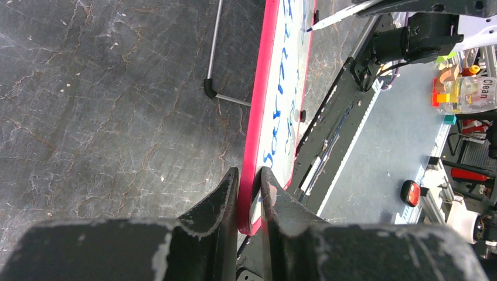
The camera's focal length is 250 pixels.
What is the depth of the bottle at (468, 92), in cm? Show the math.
Physical size ≈ 11.3 cm
Edges: (468, 76), (468, 113)
Apparent size = 113 - 76 = 37 px
Depth = focal length × physical size / apparent size = 250 × 11.3 / 37 = 76.4 cm
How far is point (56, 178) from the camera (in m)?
0.235
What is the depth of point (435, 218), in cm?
80.9
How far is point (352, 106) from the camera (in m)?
0.511
